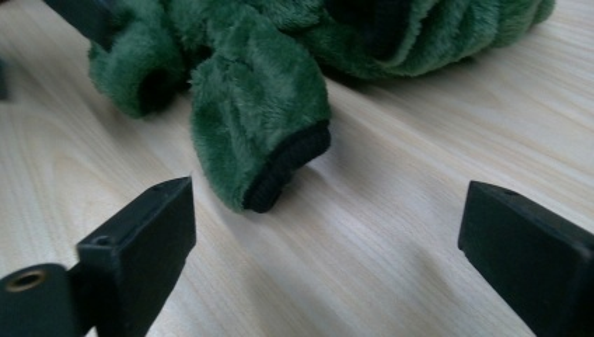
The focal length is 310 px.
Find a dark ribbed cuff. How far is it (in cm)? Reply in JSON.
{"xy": [286, 169], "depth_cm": 10.4}
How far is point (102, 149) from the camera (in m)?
0.155
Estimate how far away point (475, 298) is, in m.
0.106
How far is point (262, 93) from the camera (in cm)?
10.6
